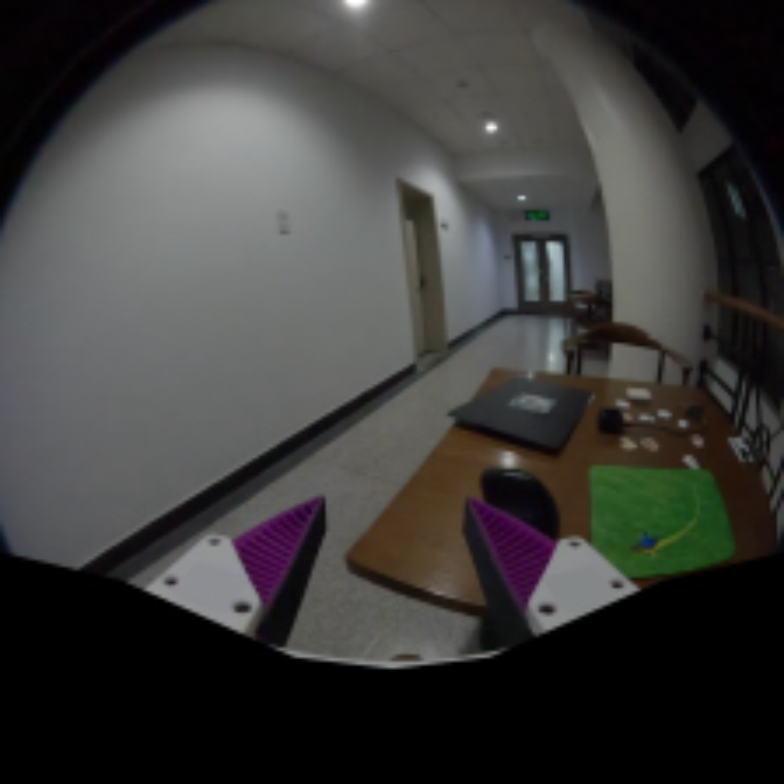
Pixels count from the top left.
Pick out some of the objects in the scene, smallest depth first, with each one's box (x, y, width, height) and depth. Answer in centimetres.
- small white piece: [147, 536, 115, 101], 6.8 cm
- small white piece: [525, 536, 112, 98], 7.0 cm
- black computer mouse: [480, 469, 80, 70], 28.0 cm
- black laptop: [448, 378, 144, 74], 55.9 cm
- wooden chair: [564, 322, 129, 63], 115.5 cm
- glass double door: [514, 234, 56, 81], 562.9 cm

